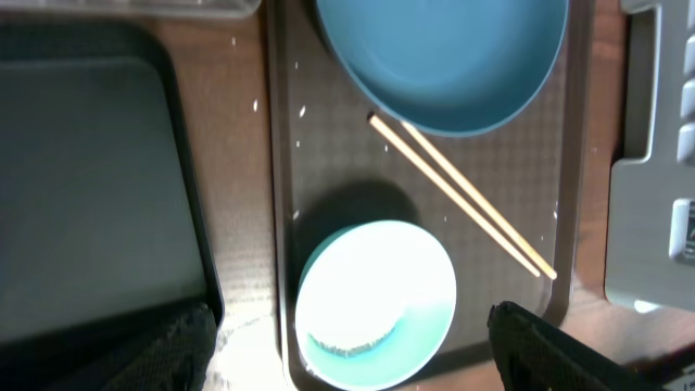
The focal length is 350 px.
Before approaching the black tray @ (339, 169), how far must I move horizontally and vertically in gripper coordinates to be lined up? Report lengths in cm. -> Left 0.8 centimetres, down 2.8 centimetres
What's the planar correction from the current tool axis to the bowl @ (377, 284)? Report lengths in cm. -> Right 2.2 centimetres, down 11.7 centimetres
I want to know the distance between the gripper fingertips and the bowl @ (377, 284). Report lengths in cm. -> 19.5 centimetres
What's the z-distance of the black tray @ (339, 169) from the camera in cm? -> 27.0 centimetres
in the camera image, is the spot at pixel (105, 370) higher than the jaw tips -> Nope
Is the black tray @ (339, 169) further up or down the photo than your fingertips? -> Up
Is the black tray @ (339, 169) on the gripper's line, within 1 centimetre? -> Nope
